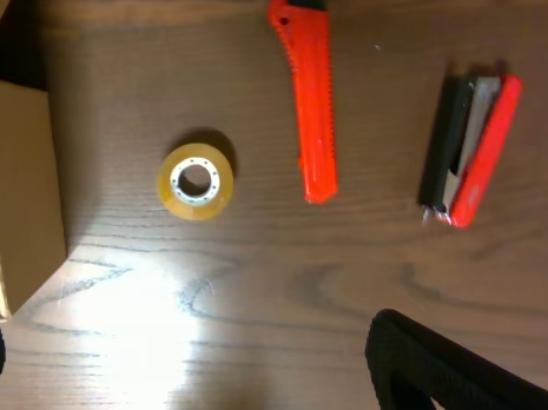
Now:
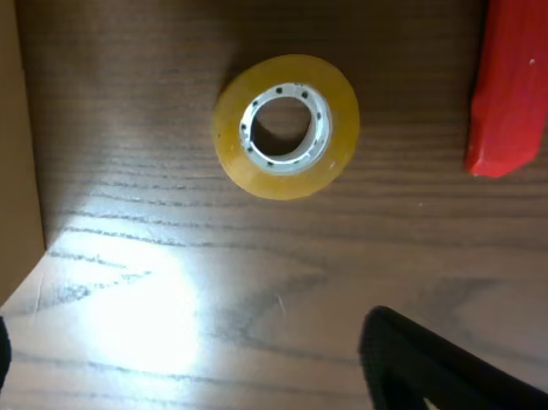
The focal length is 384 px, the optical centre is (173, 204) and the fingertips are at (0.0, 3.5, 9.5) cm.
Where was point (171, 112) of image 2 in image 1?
[136, 174]
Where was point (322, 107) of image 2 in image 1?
[214, 169]
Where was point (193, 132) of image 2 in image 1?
[150, 185]
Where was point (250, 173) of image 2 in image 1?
[179, 206]
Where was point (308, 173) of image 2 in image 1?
[210, 204]
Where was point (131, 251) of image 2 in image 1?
[118, 256]
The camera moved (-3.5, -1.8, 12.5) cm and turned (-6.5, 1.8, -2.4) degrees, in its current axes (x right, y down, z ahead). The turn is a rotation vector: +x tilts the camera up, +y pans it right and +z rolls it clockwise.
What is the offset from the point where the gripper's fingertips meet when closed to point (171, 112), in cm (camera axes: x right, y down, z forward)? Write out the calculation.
Same point in image 1: (136, 174)
Lens distortion: small
Corrected for the turn = (136, 174) rotated by (6.5, -1.8, 2.4) degrees = (125, 128)
Disparity in x = 125 - 171 = -46 px
Pixels from centre = 125 - 173 = -48 px
Depth = (focal length × move right - pixels from centre × move ahead) / disparity = (384 × (-3.5) - (-48) × 12.5) / (-46) = (-1344 - (-600)) / (-46) = -744 / (-46) = 16.2 cm
Right of the camera = (x - centre x) × depth / focal length = (171 - 173) × 16.2 / 384 = -0.1 cm
Down from the camera = (y - centre y) × depth / focal length = (112 - 204) × 16.2 / 384 = -3.9 cm
Offset = (right, down, depth) - fingertips = (-0.1, -3.9, 16.2) - (0.0, 3.5, 9.5) = (-0.1, -7.4, 6.7) cm
Between the fingers? no
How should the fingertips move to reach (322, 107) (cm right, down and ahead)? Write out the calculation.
Same point in image 1: (214, 169)
Lens distortion: small
Corrected for the turn = (214, 169) rotated by (6.5, -1.8, 2.4) degrees = (205, 126)
Disparity in x = 205 - 322 = -117 px
Pixels from centre = 205 - 173 = 32 px
Depth = (focal length × move right - pixels from centre × move ahead) / disparity = (384 × (-3.5) - 32 × 12.5) / (-117) = (-1344 - 400) / (-117) = -1744 / (-117) = 14.9 cm
Right of the camera = (x - centre x) × depth / focal length = (322 - 173) × 14.9 / 384 = 5.8 cm
Down from the camera = (y - centre y) × depth / focal length = (107 - 204) × 14.9 / 384 = -3.8 cm
Offset = (right, down, depth) - fingertips = (5.8, -3.8, 14.9) - (0.0, 3.5, 9.5) = (5.8, -7.3, 5.4) cm
Between the fingers? no
